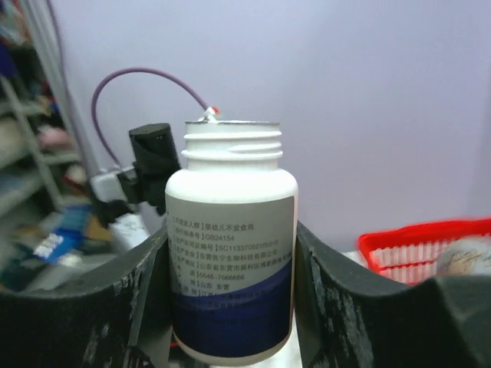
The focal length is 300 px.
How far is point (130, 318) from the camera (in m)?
0.08
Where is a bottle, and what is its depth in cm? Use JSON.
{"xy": [230, 230], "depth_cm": 9.7}
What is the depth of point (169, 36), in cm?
69.9
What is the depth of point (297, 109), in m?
0.76
